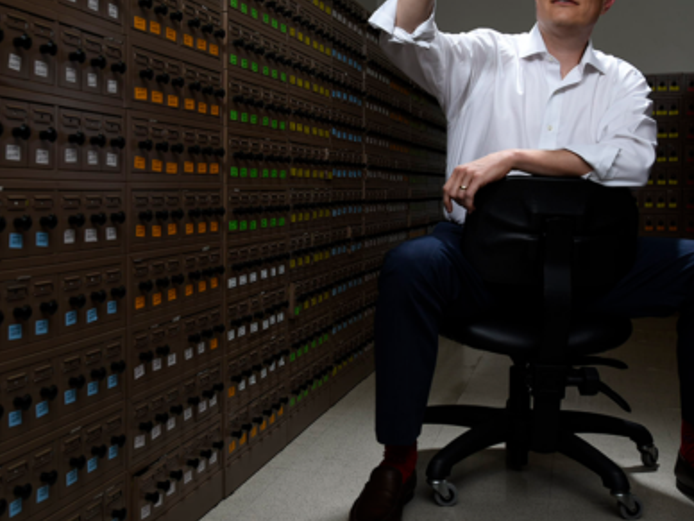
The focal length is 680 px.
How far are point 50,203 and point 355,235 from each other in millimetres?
1790

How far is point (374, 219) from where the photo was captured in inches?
126

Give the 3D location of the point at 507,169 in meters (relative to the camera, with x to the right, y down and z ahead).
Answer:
(0.39, -0.22, 1.61)

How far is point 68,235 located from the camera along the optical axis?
130cm

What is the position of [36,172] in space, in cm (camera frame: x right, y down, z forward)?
(-54, -16, 120)

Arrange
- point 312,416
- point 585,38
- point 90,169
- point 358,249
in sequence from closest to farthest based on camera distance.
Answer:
point 90,169, point 585,38, point 312,416, point 358,249

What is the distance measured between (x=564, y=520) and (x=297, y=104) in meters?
1.48

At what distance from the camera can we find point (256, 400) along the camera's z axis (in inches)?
81.9

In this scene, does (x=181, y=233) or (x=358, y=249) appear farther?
(x=358, y=249)

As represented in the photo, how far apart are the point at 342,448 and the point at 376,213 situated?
1.28m

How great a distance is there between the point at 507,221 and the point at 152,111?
2.72 ft

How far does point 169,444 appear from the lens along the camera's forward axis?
5.40 feet

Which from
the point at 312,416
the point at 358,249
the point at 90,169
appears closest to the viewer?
the point at 90,169

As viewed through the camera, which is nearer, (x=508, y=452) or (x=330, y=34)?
(x=508, y=452)

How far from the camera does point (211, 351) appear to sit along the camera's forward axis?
1831 millimetres

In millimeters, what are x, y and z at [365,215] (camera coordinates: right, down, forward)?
(87, -208, 3079)

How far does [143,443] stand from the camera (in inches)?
61.5

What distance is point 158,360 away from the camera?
5.23ft

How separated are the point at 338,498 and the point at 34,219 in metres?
1.09

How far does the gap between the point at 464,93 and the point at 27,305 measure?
4.20 ft

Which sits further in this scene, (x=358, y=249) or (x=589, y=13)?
(x=358, y=249)

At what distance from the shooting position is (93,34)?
1.33 metres

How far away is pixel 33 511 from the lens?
1.25 metres
